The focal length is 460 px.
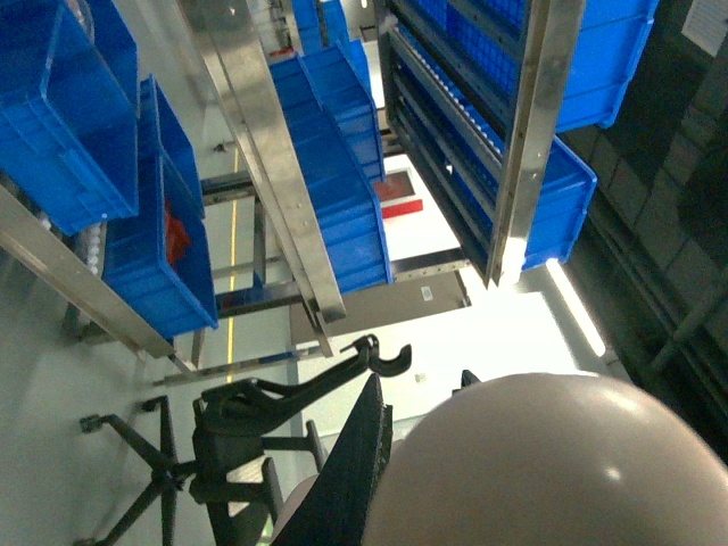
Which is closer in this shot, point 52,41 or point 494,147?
point 52,41

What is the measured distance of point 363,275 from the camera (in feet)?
4.429

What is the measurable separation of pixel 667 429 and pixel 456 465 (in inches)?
1.13

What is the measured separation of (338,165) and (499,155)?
1.432 ft

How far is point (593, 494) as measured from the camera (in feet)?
0.185

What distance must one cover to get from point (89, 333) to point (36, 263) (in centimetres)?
62.6

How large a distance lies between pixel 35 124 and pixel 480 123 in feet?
3.560

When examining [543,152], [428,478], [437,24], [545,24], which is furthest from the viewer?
[437,24]

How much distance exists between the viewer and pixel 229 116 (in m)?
0.833

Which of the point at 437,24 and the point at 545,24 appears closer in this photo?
the point at 545,24

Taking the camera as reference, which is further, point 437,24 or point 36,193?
point 437,24

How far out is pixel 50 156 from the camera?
0.893m

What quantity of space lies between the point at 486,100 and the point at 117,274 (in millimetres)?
1023

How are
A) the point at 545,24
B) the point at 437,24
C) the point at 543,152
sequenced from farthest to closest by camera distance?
the point at 437,24 → the point at 543,152 → the point at 545,24

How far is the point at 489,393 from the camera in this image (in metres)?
0.070

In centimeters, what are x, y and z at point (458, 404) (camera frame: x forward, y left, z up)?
(7.1, -1.3, -1.9)

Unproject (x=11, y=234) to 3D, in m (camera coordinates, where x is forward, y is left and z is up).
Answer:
(0.910, 0.729, 0.099)

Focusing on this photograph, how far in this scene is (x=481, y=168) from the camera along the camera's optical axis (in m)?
1.446

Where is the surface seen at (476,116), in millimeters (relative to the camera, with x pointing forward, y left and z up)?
(1373, -302, 504)

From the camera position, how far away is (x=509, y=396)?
0.068 meters

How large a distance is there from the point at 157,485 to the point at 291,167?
4.161 feet

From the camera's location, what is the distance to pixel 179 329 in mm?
1373

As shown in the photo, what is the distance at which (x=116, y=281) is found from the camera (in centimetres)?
115.6
